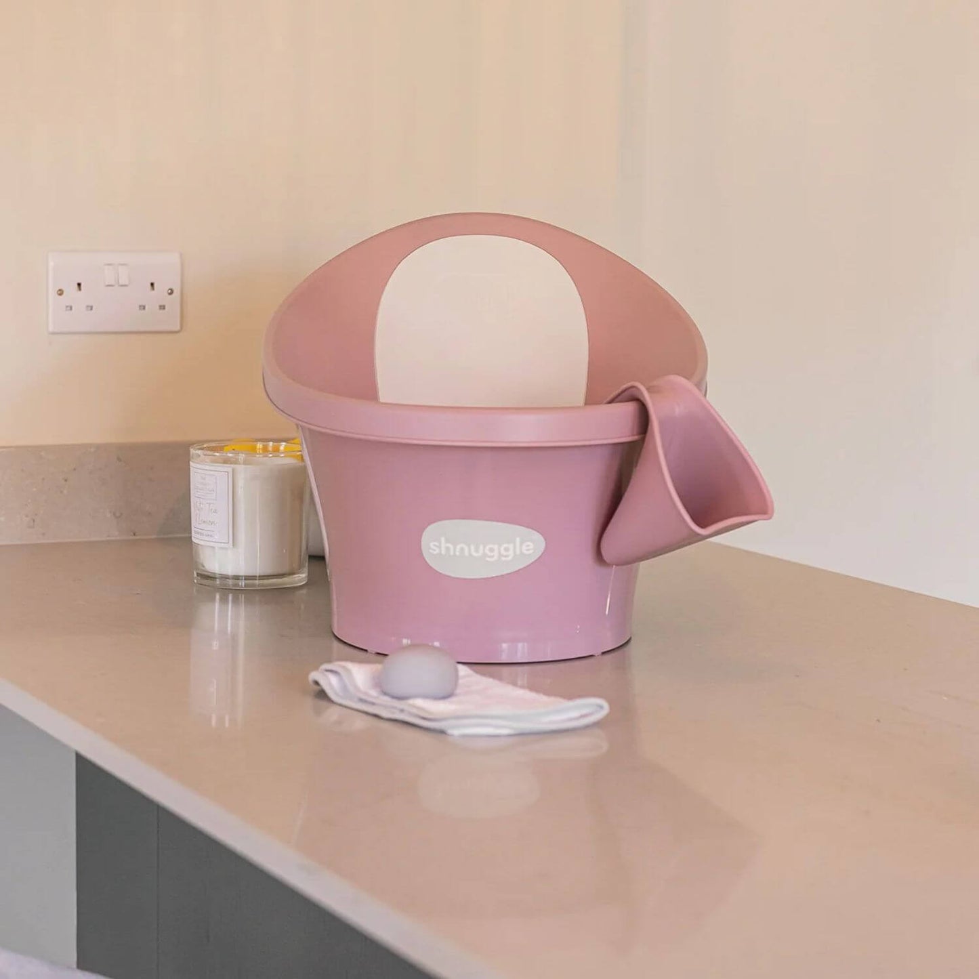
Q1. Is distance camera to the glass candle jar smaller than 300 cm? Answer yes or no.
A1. yes

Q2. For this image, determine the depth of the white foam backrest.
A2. 187 cm

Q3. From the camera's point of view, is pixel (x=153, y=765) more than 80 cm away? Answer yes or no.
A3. yes

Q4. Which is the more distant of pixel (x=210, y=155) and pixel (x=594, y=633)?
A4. pixel (x=210, y=155)

